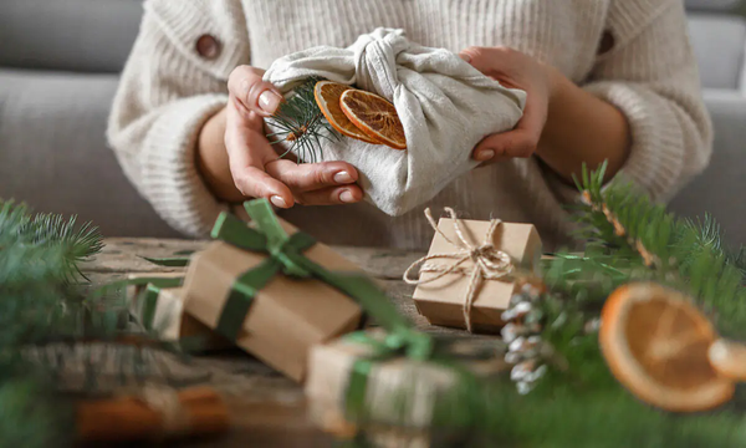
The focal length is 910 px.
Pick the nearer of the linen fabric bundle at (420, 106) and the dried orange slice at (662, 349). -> Looks like the dried orange slice.
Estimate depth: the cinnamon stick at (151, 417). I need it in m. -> Roughly 0.427m from the viewpoint.
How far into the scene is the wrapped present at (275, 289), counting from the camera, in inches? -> The wrapped present at (275, 289) sits about 20.4in away.
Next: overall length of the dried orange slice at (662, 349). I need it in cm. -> It comes to about 7.4cm.
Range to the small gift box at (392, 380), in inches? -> Looks like 17.7in.
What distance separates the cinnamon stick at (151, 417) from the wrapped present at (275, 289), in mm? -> Around 116mm, point to point.
